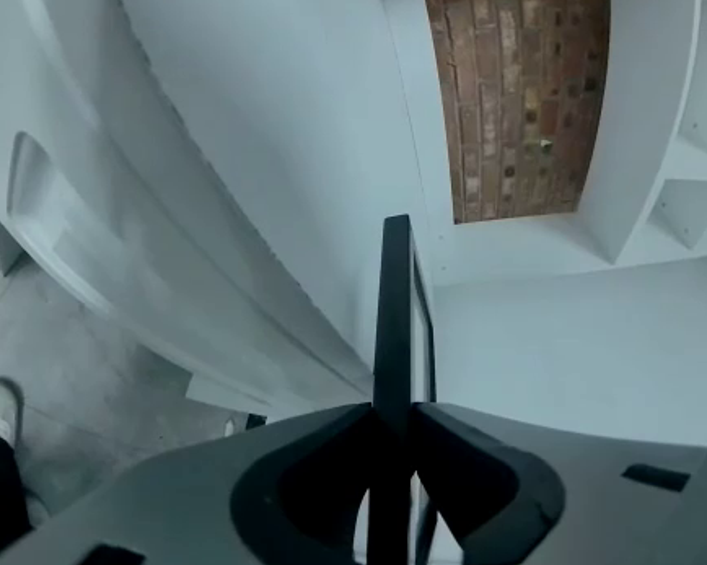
The brick wall near [513, 74] lies at roughly 42.3 centimeters from the camera.
In the comparison between point [439, 140] and point [478, 183], the closer to the camera is point [439, 140].
Looking through the camera, point [382, 324] is about 11.6 centimeters away.
Depth-wise, point [496, 176] exceeds point [536, 272] by 12.3 centimeters.
The real-world distance between point [382, 324] and the brick wall near [513, 74] is approximately 73.0 centimeters.
